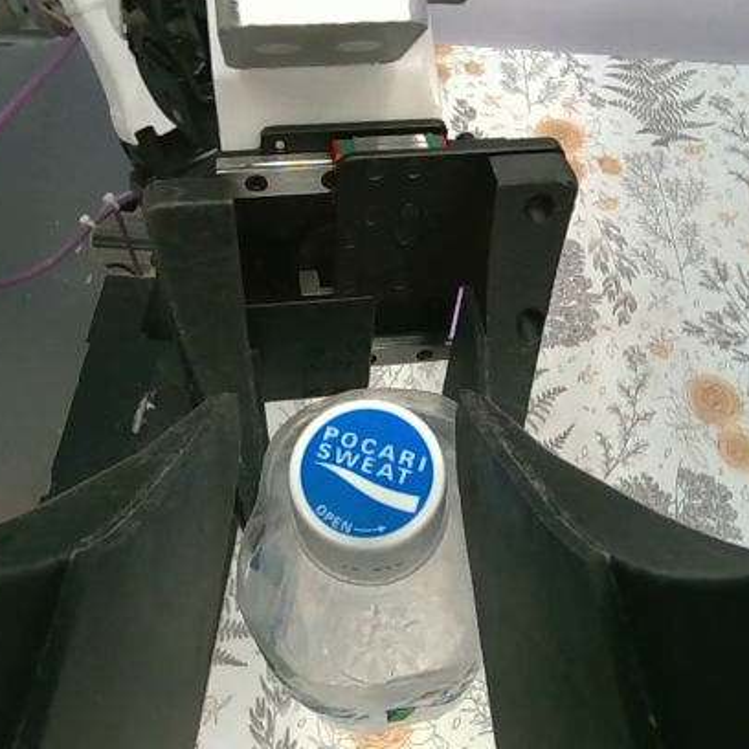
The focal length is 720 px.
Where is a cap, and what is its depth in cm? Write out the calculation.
Position in the image: (368, 474)
Endpoints: (368, 399), (368, 581)
Size in the image = 581 - 399 = 182 px
Actual size ≈ 3.4 cm
Distance from the camera = focal length * actual size / size in the image = 720 * 3.4 / 182 = 13.5 cm
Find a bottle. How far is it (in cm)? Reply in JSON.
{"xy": [351, 566], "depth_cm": 13.3}
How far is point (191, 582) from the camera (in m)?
0.101
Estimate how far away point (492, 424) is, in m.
0.120
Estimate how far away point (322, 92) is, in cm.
18.6
